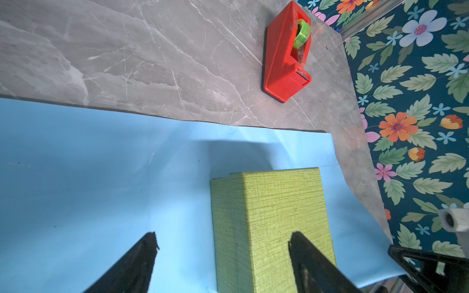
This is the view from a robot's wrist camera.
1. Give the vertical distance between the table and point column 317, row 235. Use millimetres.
76 millimeters
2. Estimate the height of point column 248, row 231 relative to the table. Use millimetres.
73 millimeters
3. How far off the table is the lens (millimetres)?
199 millimeters
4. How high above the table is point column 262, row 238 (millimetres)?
75 millimeters
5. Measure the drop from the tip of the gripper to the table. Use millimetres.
110 millimeters
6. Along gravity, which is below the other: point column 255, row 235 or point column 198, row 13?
Point column 198, row 13
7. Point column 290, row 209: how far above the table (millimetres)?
75 millimeters
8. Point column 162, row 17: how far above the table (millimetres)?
0 millimeters
